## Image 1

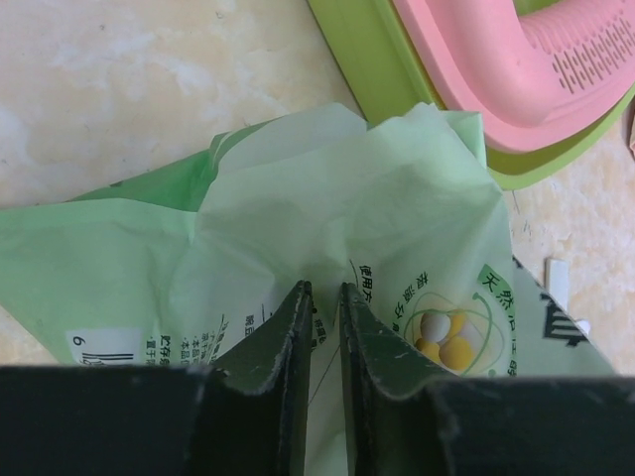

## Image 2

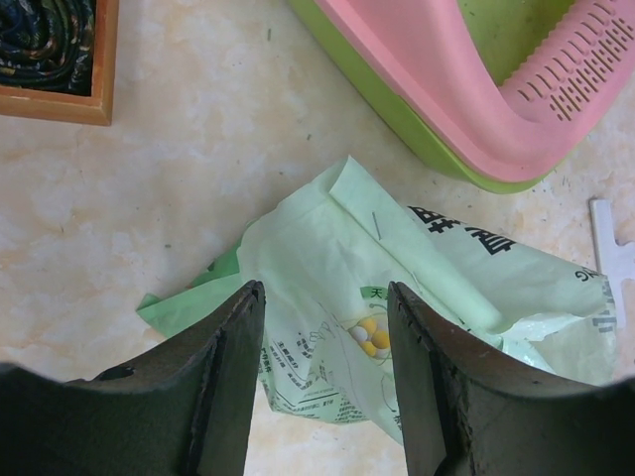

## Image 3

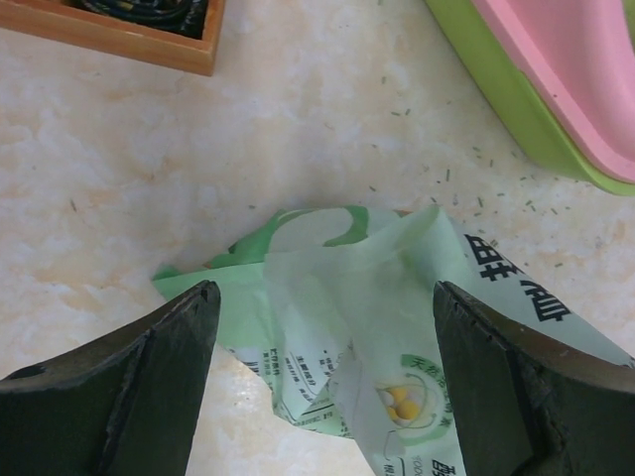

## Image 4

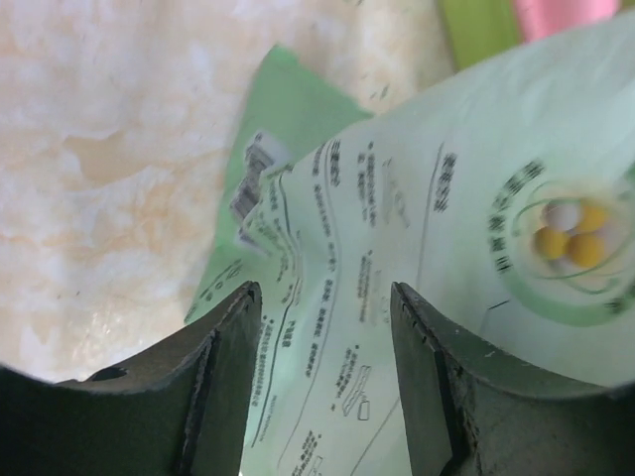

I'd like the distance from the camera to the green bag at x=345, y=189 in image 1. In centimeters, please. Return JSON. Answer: {"value_cm": 14.6}
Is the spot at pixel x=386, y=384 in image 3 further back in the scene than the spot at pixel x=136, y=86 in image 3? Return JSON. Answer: {"value": false}
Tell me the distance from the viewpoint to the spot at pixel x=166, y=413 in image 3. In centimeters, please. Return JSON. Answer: {"value_cm": 10.2}
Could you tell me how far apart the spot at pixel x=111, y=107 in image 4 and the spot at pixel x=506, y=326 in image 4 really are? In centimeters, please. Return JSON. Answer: {"value_cm": 22.6}
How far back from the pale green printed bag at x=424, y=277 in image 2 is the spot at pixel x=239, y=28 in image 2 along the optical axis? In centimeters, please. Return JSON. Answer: {"value_cm": 15.3}
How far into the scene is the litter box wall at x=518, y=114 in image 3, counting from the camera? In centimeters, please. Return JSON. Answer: {"value_cm": 32.2}
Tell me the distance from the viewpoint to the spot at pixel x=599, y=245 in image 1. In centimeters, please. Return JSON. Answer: {"value_cm": 44.7}
